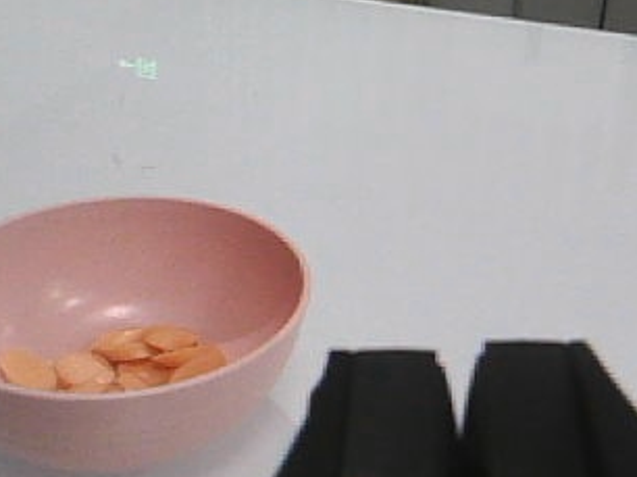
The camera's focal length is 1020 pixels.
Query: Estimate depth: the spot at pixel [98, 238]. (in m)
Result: The depth is 0.439 meters.
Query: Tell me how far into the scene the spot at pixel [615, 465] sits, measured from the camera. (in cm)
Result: Maybe 9.4 centimeters.
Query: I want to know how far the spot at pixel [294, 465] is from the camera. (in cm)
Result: Roughly 10.2 centimeters.
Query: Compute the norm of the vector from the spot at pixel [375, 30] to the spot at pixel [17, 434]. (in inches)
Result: That's roughly 22.3 inches.
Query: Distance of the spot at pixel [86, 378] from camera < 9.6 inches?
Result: no
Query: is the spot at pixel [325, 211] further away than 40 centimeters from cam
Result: yes
